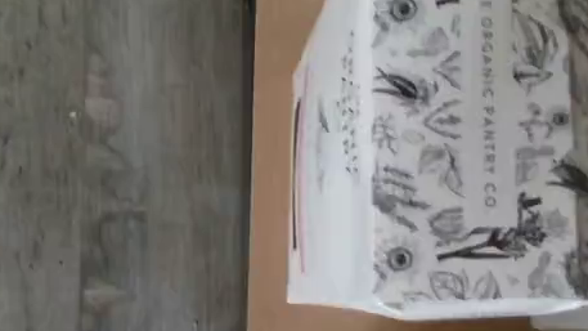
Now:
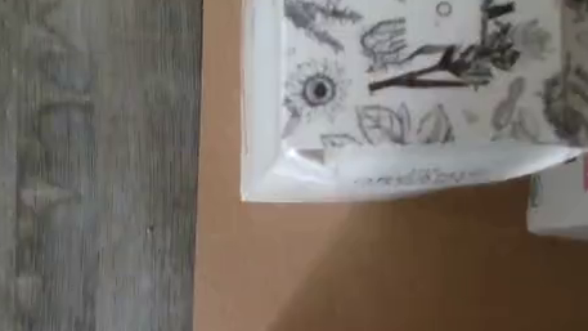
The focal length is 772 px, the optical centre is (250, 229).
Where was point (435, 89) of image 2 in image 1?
[486, 259]
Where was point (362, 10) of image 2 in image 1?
[430, 202]
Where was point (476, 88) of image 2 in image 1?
[516, 259]
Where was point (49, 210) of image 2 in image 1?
[108, 308]
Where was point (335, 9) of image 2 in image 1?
[410, 200]
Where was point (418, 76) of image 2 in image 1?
[473, 250]
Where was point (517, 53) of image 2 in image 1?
[544, 234]
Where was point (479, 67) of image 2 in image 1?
[517, 244]
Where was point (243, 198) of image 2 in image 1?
[289, 300]
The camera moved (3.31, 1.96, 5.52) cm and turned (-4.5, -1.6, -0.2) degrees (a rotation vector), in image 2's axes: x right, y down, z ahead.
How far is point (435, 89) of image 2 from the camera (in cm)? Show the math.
Same point in image 1: (486, 259)
Lens distortion: small
Without the rotation = (486, 259) rotated by (4.5, 1.6, 0.2) degrees = (510, 199)
Shift in y = 199 − 89 = 110 px
Pixels from centre = 199 − 229 = -30 px
Depth = (focal length × move down − pixels from centre × move ahead) ÷ shift = (772 × 1.96 − (-30) × 5.52) ÷ 110 = (1513.12 − (-165.6)) ÷ 110 = 1678.72 ÷ 110 = 15.3 cm
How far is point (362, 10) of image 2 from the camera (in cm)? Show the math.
Same point in image 1: (430, 202)
Lens distortion: small
Without the rotation = (430, 202) rotated by (4.5, 1.6, 0.2) degrees = (454, 141)
Shift in y = 141 − 10 = 131 px
Pixels from centre = 141 − 229 = -88 px
Depth = (focal length × move down − pixels from centre × move ahead) ÷ shift = (772 × 1.96 − (-88) × 5.52) ÷ 131 = (1513.12 − (-485.76)) ÷ 131 = 1998.88 ÷ 131 = 15.3 cm
